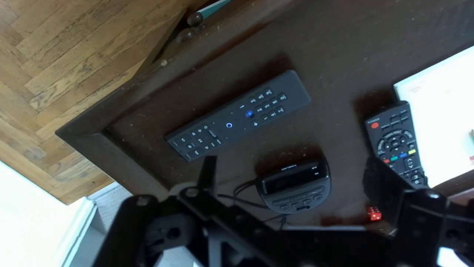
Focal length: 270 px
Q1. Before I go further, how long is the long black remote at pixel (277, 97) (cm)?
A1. Lengthwise, the long black remote at pixel (277, 97) comes in at around 16.6 centimeters.

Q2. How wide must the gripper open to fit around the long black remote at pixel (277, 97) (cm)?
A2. Measured across, the long black remote at pixel (277, 97) comes to 4.1 centimeters.

